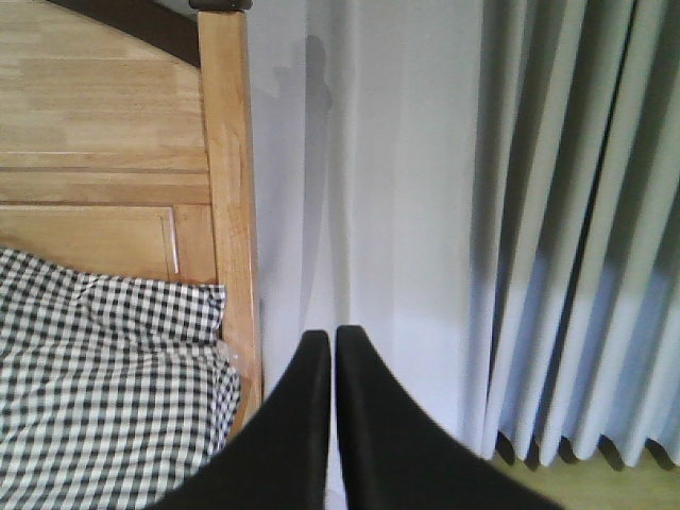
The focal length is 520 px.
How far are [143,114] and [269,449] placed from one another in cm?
81.1

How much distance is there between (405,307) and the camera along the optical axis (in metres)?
1.012

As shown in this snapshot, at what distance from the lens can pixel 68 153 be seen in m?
0.828

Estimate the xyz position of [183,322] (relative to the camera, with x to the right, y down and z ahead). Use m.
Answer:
(-0.238, 0.148, 0.864)

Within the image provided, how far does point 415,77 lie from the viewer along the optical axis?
0.903 meters

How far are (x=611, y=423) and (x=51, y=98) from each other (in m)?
1.408

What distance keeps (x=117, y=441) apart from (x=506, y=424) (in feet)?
3.175

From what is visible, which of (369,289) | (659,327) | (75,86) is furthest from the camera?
(659,327)

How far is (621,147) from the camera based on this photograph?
998 mm

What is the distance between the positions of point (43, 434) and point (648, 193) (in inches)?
43.96

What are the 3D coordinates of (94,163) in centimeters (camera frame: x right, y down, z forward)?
(-36.9, -10.9, 83.2)

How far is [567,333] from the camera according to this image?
1.138 metres

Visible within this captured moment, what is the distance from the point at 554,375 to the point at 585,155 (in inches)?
20.10

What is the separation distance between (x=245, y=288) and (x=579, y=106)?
2.339ft

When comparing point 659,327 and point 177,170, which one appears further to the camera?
point 659,327

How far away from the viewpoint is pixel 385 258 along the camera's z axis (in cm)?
98.2

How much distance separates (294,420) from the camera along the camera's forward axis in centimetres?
7.9

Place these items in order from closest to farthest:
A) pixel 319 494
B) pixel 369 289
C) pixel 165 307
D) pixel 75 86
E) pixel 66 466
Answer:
1. pixel 319 494
2. pixel 66 466
3. pixel 75 86
4. pixel 165 307
5. pixel 369 289

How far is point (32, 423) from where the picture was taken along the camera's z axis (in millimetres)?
676

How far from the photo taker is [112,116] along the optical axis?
2.649ft

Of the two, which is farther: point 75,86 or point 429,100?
point 429,100

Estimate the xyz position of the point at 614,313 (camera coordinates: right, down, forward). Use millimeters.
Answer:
(616, 176, 1145)

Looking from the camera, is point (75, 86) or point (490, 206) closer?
point (75, 86)
